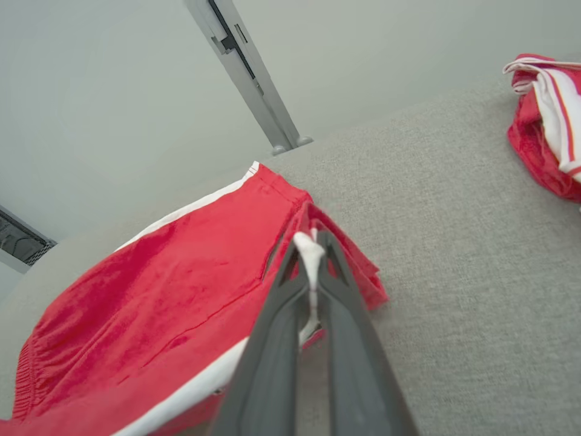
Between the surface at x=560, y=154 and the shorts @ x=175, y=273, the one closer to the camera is the surface at x=560, y=154.
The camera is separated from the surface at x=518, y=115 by 9.9 inches.
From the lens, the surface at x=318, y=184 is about 12.7 inches away.
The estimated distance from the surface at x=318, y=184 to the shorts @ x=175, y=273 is 6.7 inches.
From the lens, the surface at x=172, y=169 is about 33.1 inches away.
